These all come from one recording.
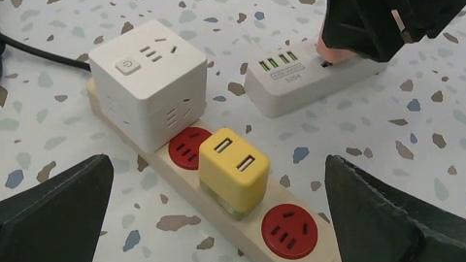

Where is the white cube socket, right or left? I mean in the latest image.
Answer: Left
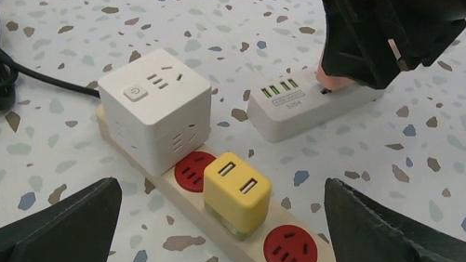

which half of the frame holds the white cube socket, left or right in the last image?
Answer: Left
